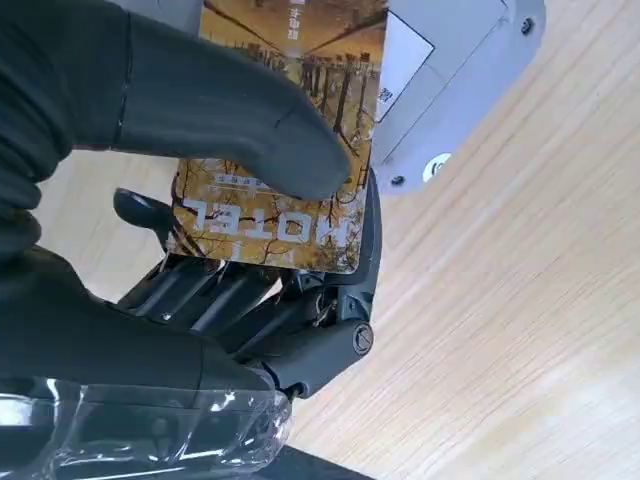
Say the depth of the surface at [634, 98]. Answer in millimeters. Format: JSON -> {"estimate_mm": 179}
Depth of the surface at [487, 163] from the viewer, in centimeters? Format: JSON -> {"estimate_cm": 19.3}
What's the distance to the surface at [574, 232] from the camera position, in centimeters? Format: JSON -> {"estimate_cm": 21.2}
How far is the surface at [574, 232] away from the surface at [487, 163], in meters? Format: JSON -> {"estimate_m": 0.063}
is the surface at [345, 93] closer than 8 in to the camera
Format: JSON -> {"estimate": true}
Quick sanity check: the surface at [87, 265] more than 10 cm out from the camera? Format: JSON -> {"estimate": true}
